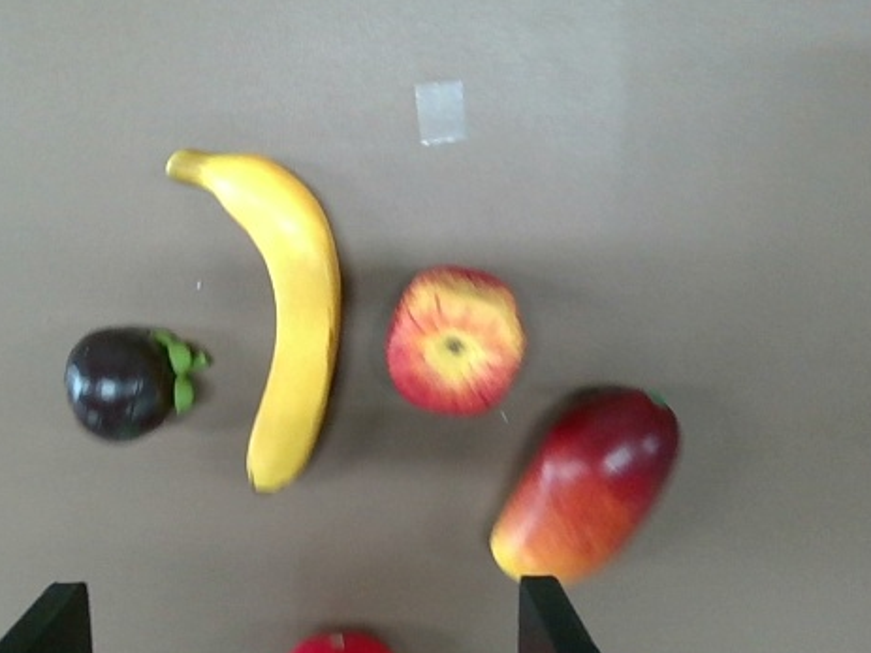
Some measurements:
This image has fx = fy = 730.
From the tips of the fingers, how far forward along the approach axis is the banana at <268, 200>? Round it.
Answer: About 8 inches
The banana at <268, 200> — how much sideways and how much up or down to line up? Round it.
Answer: Left by 1 inch and up by 4 inches
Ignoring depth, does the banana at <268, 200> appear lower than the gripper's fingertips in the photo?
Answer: No
